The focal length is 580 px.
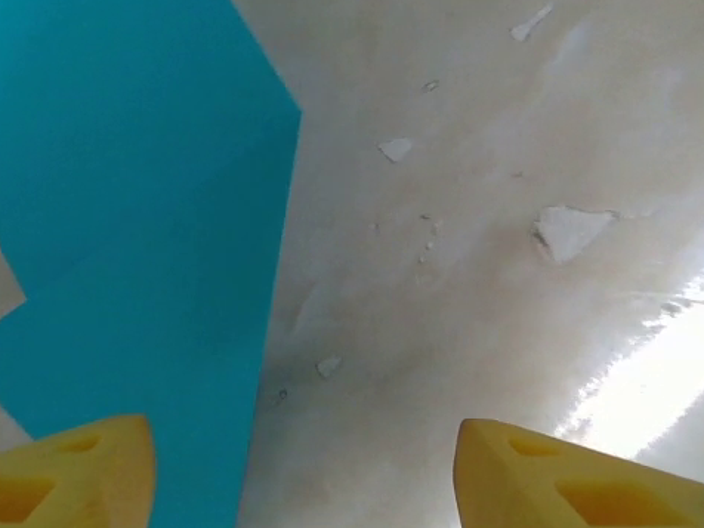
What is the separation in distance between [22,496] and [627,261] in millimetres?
122

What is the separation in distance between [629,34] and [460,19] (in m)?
0.04

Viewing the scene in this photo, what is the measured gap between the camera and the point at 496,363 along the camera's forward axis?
13.8 cm

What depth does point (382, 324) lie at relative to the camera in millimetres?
142

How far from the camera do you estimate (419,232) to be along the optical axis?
0.14 m

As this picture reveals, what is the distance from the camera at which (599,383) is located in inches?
5.31

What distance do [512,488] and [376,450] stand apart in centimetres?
7.3

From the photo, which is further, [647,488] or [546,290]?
[546,290]

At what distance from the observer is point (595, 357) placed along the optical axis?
13.5 cm

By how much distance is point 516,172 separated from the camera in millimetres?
135

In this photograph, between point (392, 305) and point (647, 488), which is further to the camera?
point (392, 305)

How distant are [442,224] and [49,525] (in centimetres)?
10.2

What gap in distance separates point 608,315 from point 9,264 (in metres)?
0.16

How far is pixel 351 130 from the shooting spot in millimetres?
140

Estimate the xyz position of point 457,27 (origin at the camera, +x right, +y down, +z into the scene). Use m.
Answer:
(0.024, -0.055, 0.134)

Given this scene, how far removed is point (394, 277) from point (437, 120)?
38mm

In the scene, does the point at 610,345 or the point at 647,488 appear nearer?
the point at 647,488

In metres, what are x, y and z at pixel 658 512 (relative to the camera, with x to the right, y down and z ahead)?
(0.035, 0.028, 0.071)

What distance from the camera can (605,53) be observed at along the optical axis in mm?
130

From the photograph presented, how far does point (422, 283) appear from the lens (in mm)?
140

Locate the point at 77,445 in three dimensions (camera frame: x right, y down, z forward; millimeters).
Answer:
(-38, 25, 79)
